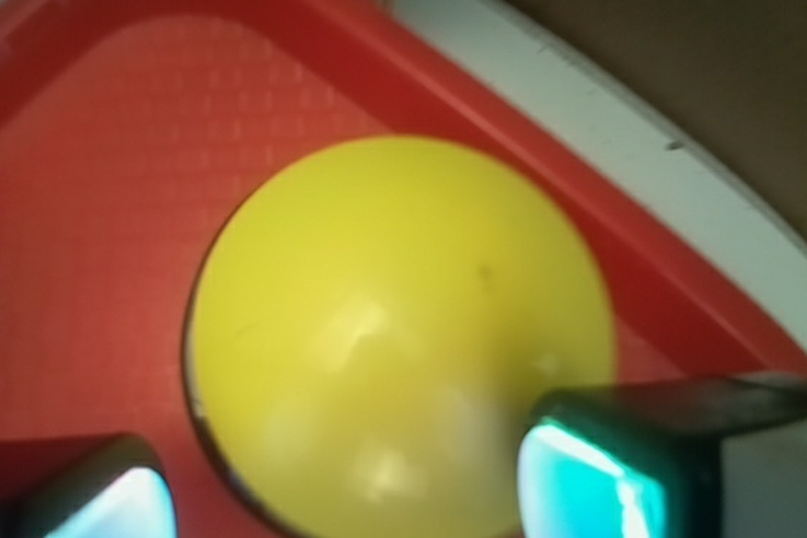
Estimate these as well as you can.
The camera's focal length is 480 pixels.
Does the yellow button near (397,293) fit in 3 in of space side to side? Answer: yes
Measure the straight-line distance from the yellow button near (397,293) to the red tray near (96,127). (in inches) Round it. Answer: 4 in
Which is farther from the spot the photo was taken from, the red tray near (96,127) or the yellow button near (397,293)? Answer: the red tray
